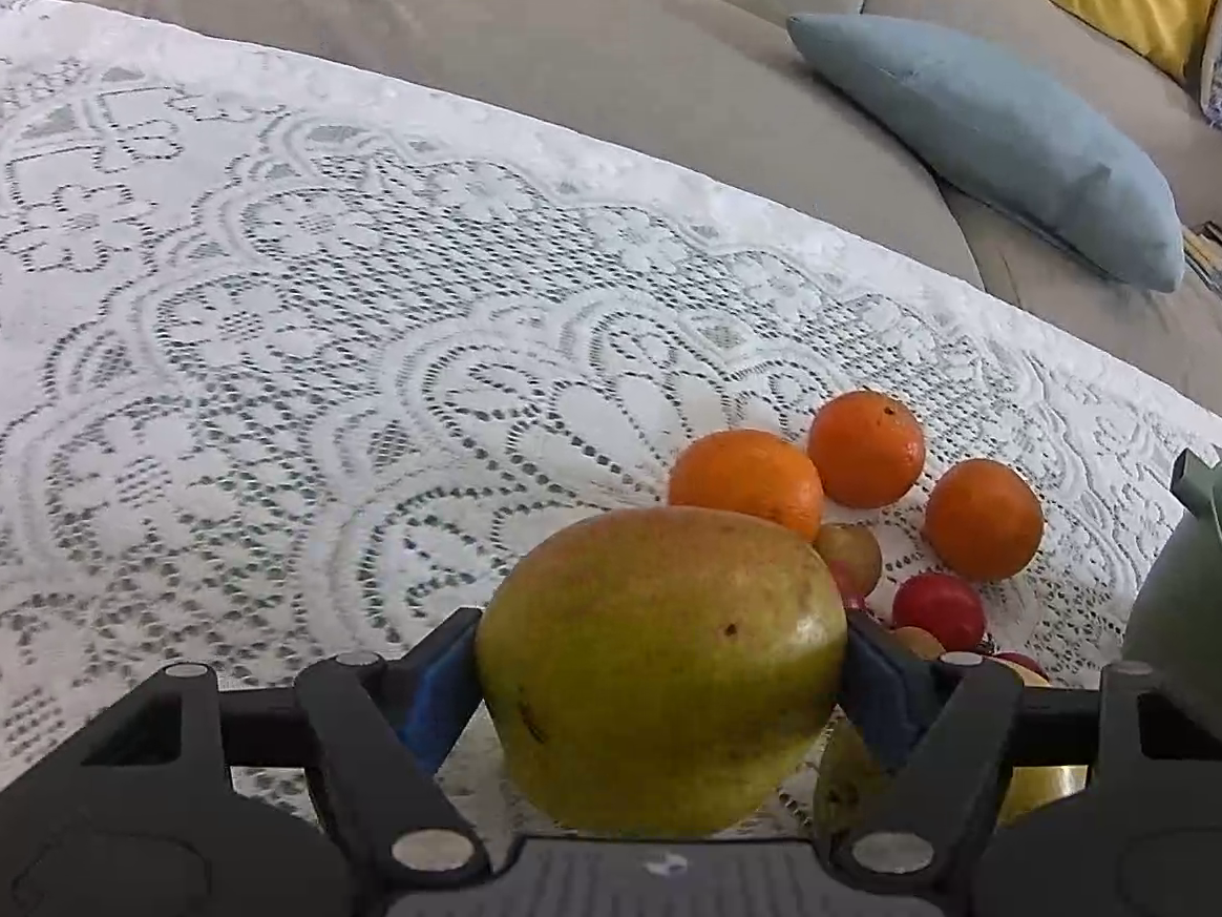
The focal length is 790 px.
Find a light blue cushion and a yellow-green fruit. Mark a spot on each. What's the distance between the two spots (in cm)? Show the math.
Light blue cushion: pixel (990, 121), depth: about 64.2 cm
Yellow-green fruit: pixel (658, 657), depth: about 11.1 cm
Offset across the image: about 44.4 cm
Depth offset = 64.2 - 11.1 = 53.1 cm
Total distance = sqrt(offset across the image^2 + depth offset^2) = sqrt(44.4^2 + 53.1^2) = 69.2 cm
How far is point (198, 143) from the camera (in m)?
0.294
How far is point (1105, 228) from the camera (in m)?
0.630
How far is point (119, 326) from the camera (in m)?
0.206
